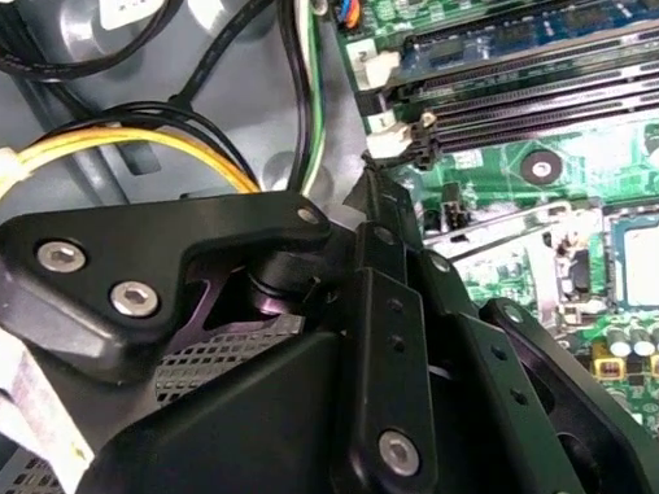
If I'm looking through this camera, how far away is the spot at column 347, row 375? 7.9 centimetres
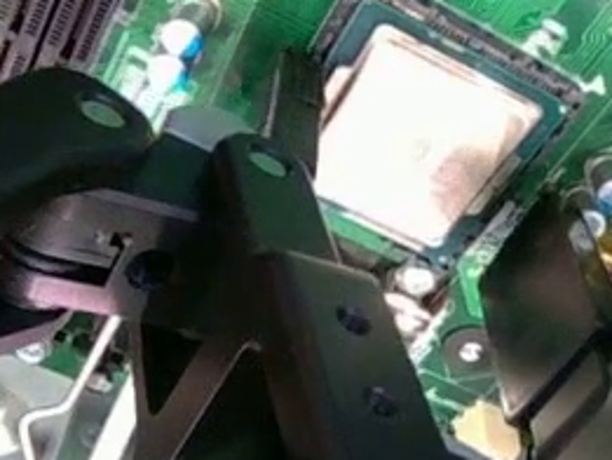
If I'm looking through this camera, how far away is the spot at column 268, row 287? 9.1 centimetres
